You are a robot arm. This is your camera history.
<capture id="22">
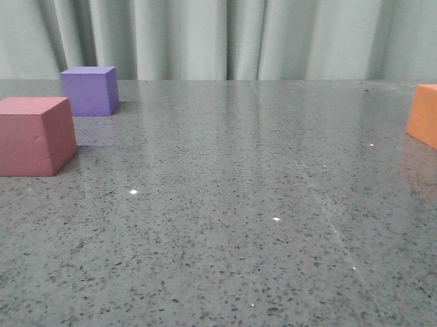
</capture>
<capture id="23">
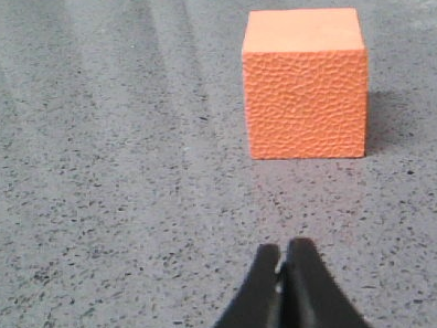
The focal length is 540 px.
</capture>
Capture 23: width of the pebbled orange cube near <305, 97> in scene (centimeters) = 5.9
